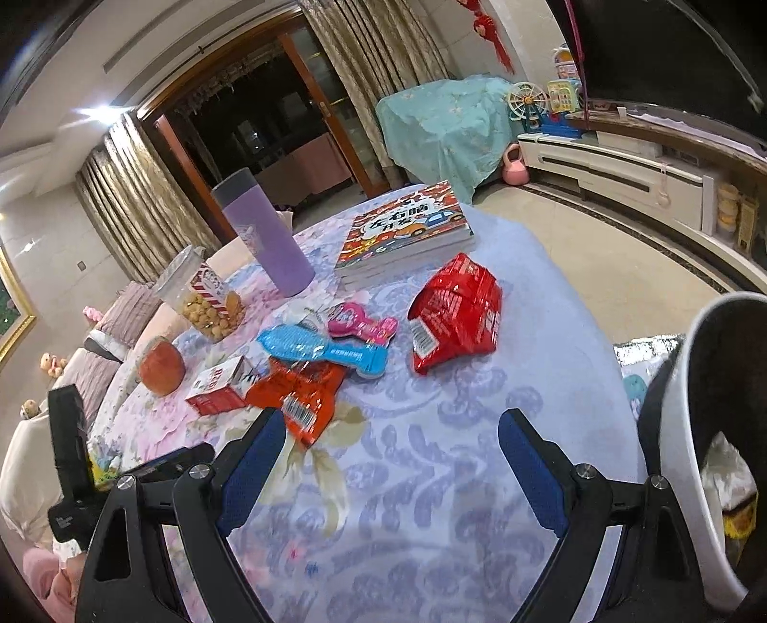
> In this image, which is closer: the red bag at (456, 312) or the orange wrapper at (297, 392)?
the red bag
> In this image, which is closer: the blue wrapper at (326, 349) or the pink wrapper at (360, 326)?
the blue wrapper
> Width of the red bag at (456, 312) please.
~6.9 centimetres
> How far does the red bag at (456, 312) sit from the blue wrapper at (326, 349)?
~10.6 centimetres
